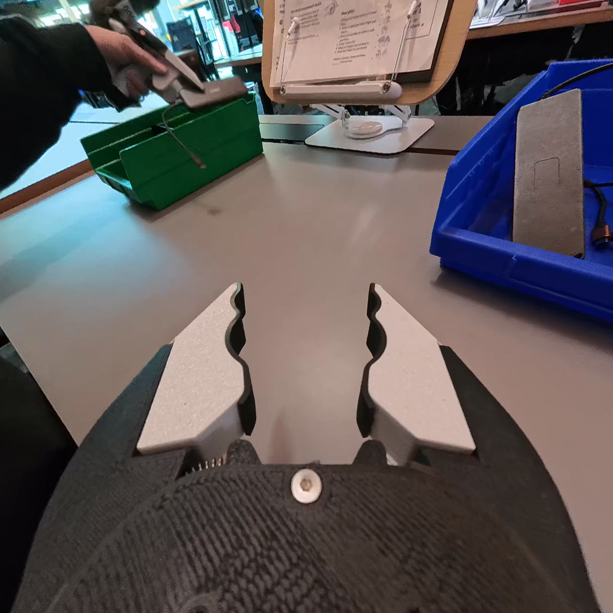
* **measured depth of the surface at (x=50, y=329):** 31 centimetres
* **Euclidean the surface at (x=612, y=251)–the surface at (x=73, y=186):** 99 centimetres
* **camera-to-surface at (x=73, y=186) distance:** 64 centimetres
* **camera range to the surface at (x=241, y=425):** 7 centimetres
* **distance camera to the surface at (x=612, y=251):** 24 centimetres
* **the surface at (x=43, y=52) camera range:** 34 centimetres
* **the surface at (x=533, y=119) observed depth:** 25 centimetres
